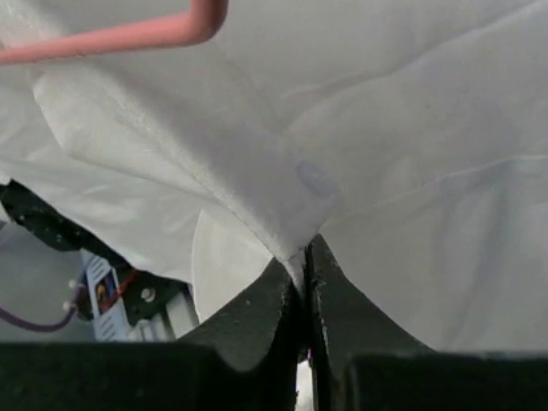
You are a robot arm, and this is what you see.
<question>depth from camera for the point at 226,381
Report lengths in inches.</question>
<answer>1.6 inches or so.</answer>
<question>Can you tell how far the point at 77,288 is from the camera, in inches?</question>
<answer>I'd say 24.2 inches.</answer>
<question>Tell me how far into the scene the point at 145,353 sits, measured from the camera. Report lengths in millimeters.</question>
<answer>36 millimeters, roughly.</answer>
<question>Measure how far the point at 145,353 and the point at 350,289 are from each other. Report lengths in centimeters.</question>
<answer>That's roughly 7.5 centimeters.</answer>
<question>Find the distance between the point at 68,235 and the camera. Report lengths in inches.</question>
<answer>19.4 inches, roughly.</answer>
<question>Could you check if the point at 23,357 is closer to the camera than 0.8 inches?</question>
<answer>No.</answer>
